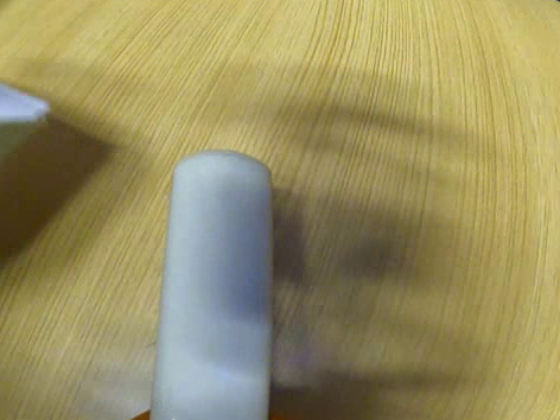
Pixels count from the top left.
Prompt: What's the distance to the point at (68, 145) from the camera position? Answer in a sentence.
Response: The camera is 19 centimeters from the point at (68, 145).

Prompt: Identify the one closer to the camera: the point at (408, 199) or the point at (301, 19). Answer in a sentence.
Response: The point at (408, 199) is closest.

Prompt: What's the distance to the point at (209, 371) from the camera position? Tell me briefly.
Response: Somewhere near 10 centimeters.

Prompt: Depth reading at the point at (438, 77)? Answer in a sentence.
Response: It's roughly 22 centimeters from the lens.

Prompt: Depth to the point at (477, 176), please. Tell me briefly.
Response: Depth: 19 centimeters.

